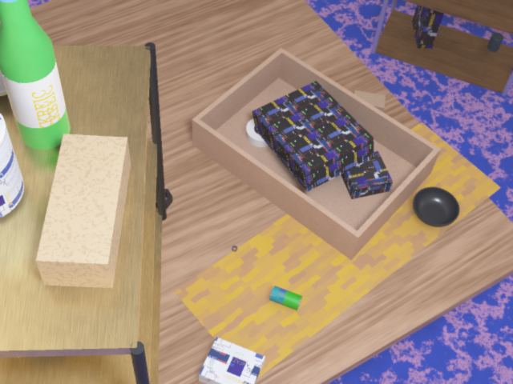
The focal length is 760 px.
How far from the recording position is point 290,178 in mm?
1432

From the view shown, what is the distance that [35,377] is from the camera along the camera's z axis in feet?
3.151

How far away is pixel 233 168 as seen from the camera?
141.7 cm

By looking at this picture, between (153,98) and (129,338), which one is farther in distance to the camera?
(153,98)

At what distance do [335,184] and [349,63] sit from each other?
0.326m

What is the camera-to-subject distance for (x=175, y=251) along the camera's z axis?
132.9cm

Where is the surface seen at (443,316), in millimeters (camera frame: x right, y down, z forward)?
(558, 372, 2279)

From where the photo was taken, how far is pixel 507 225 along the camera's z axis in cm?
140.4

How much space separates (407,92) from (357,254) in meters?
1.577

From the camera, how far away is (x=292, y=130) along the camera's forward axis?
4.546 ft

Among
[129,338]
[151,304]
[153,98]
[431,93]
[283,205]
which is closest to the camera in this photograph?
[129,338]

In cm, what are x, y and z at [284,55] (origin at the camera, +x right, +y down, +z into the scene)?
(5.7, -27.2, 152.2)

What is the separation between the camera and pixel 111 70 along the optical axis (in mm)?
999

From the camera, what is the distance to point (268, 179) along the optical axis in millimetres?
1356

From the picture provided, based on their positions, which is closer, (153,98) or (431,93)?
(153,98)

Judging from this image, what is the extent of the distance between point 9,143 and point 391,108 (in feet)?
3.041

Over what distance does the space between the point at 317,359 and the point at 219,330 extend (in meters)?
0.165
